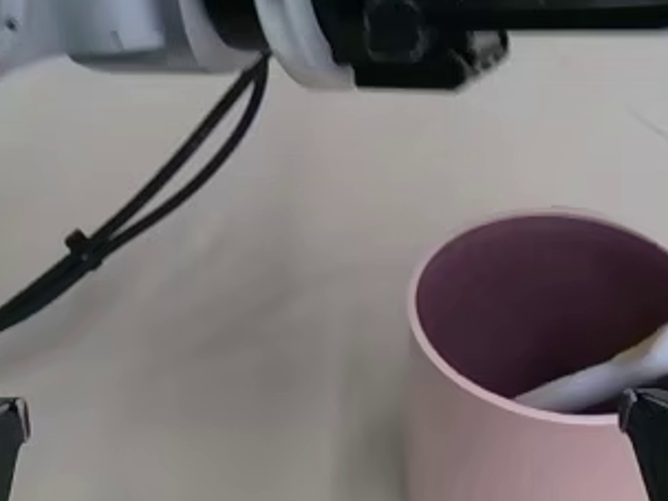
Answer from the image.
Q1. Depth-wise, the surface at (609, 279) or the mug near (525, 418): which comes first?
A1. the mug near (525, 418)

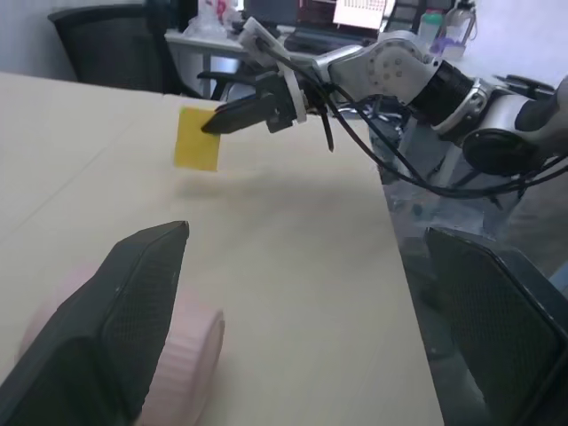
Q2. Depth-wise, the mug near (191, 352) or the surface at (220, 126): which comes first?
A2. the mug near (191, 352)

